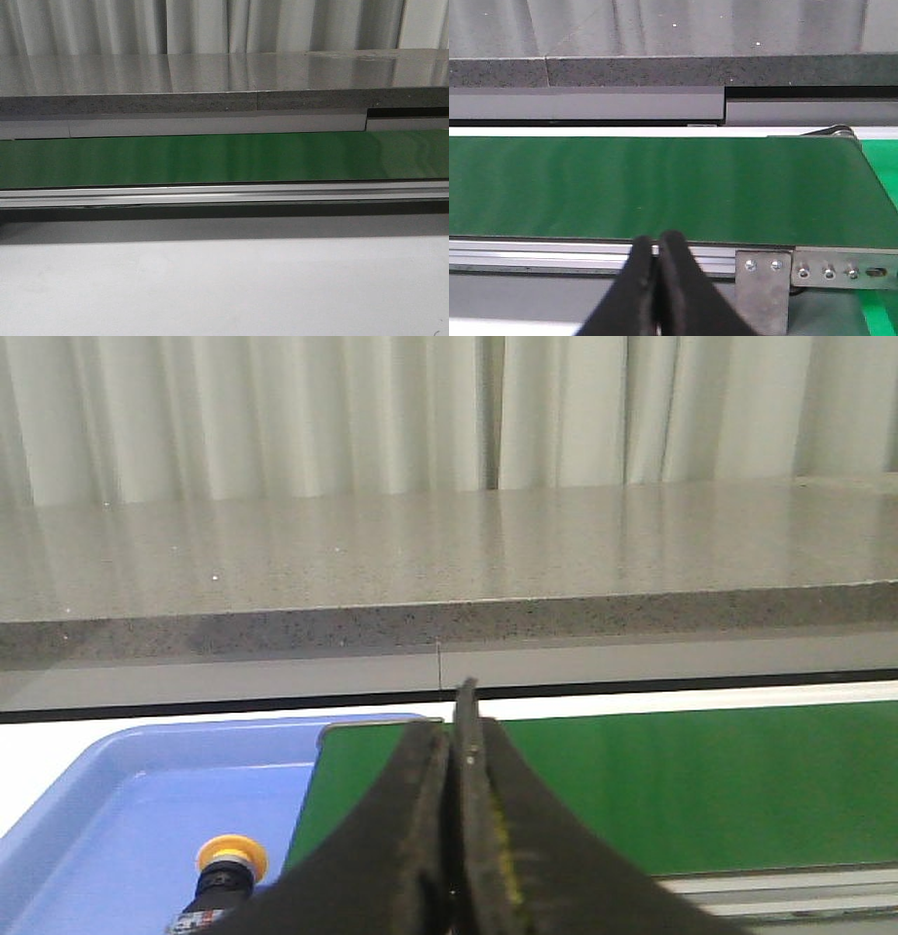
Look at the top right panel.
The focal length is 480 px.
Q: Say the depth of the metal bracket near (763, 287). Tell me briefly.
A: Estimated at 304 millimeters.
Q: Which is more close to camera, the point at (491, 210) or the point at (509, 113)? Tell me briefly.
A: The point at (491, 210), by the look of it.
Q: Depth comparison between the point at (687, 97) and the point at (550, 266): which is farther? Answer in a sentence.
A: The farther one is the point at (687, 97).
Q: distance camera the point at (637, 113)
Answer in a sentence.
A: Its depth is about 606 millimeters.
Q: How far is it from the metal bracket near (763, 287) over to the point at (637, 113)? Answer in a sentence.
A: They're about 350 millimeters apart.
Q: Guess how far the point at (853, 227) is from the lens. Tell me briefly.
A: About 309 millimeters from the camera.
Q: Say how far the point at (853, 227) is from the point at (509, 113). Tell me briefly.
A: 467 millimeters
